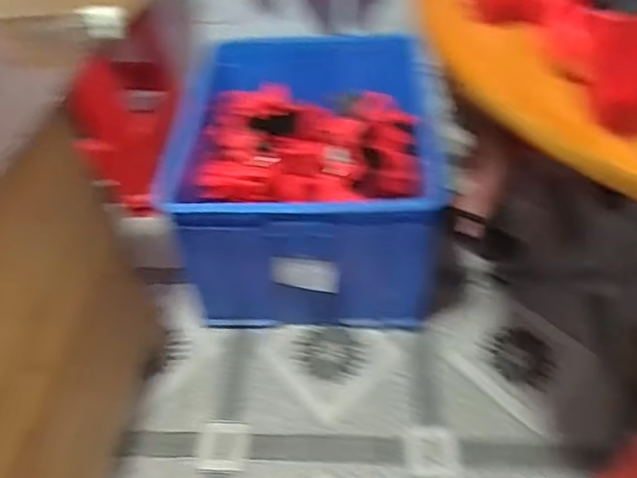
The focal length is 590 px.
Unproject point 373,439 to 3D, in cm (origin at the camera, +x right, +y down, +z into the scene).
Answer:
(9.5, 35.1, 103.1)

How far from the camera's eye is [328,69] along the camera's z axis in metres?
1.407

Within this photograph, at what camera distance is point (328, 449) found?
1.012 m

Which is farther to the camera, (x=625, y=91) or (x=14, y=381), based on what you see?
(x=14, y=381)

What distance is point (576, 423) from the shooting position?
1.021 metres

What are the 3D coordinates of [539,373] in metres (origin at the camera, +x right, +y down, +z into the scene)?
(0.412, 0.251, 1.103)

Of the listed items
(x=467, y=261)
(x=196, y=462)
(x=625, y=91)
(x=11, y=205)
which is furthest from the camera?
(x=467, y=261)

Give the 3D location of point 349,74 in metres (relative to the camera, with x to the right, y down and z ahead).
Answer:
(0.073, -0.394, 1.412)

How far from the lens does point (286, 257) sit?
106.8cm

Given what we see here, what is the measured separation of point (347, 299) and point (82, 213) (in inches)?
19.33

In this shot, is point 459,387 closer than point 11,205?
No

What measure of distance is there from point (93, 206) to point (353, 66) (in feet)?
2.441

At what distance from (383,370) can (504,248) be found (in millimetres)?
398

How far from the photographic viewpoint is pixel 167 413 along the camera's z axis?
1.060 metres

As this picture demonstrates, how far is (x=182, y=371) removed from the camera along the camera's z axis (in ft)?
3.826

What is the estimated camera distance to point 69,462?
0.836m

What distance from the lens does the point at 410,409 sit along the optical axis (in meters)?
1.082

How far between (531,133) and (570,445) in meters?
0.709

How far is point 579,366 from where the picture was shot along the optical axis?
109.5 centimetres

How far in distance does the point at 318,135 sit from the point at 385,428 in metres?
0.631

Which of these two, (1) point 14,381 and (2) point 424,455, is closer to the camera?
(1) point 14,381

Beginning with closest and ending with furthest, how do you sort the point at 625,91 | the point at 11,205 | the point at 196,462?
the point at 625,91 < the point at 11,205 < the point at 196,462

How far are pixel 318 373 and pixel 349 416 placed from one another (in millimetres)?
107
